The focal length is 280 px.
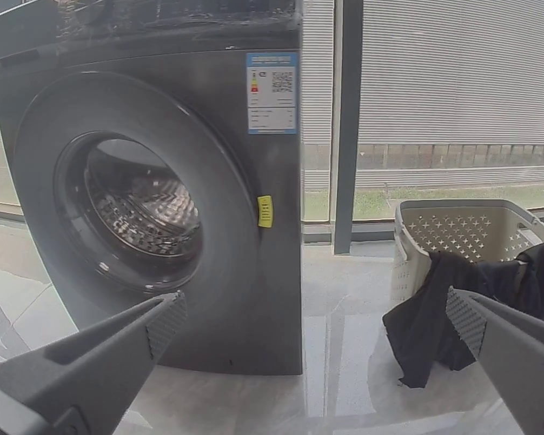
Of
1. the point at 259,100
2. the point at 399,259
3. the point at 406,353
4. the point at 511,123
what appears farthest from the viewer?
the point at 511,123

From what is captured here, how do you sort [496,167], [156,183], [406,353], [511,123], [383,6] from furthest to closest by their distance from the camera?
[496,167], [511,123], [383,6], [406,353], [156,183]

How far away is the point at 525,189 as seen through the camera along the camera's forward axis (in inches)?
40.48

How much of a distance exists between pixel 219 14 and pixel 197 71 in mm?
78

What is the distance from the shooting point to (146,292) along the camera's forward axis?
0.54 meters

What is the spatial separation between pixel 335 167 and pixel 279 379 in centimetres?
66.2

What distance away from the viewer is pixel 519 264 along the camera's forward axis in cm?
46.2

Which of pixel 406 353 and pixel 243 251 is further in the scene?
pixel 406 353

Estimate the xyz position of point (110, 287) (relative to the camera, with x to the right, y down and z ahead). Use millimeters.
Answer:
(-330, 152, 549)

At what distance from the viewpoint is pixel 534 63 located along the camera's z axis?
732 mm

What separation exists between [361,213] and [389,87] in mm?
535

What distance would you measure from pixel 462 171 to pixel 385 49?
0.62 meters

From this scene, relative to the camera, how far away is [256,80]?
32.8 centimetres

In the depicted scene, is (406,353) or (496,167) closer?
(406,353)

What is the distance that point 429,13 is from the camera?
2.357 feet

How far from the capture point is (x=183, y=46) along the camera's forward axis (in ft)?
1.02

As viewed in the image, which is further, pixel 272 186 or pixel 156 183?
pixel 156 183

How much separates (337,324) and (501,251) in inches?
20.67

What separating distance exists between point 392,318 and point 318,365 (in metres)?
0.23

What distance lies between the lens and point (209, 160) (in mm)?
345

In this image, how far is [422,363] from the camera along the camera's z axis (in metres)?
0.51

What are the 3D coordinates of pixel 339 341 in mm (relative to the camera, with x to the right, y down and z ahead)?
(175, 344, 744)

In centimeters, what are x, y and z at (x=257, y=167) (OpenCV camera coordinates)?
(-2.1, -6.9, 39.0)
